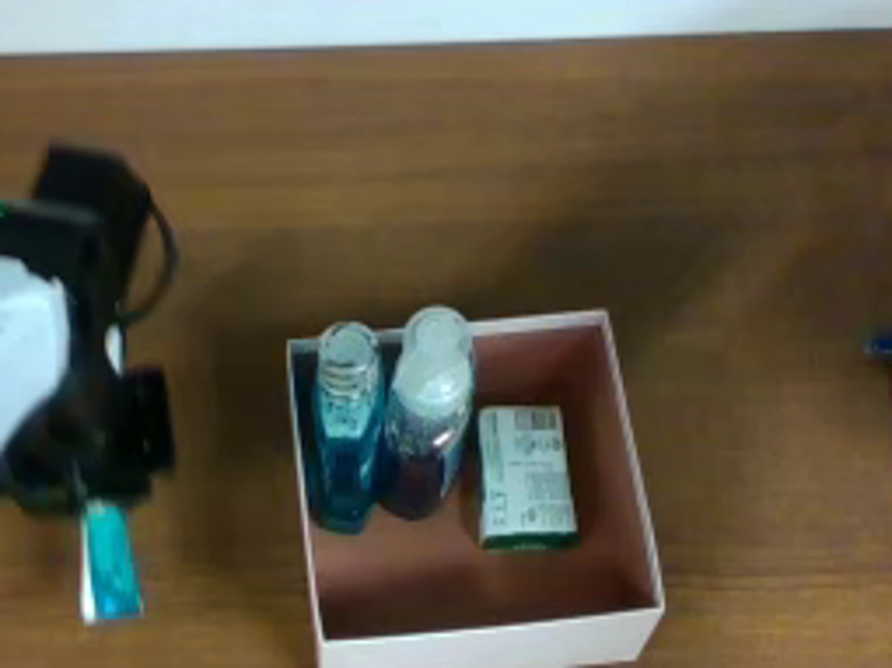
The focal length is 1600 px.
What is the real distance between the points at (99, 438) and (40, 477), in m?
0.045
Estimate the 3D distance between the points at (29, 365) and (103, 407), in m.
0.140
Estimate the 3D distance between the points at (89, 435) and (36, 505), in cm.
6.5
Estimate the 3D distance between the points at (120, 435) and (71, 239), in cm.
18.0
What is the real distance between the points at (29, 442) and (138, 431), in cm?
6.2
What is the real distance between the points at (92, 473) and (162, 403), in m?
0.053
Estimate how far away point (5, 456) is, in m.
0.827
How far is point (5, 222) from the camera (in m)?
0.659
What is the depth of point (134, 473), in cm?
82.1
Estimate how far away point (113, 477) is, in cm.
82.1
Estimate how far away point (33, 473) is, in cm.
82.2
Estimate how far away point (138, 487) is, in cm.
84.0
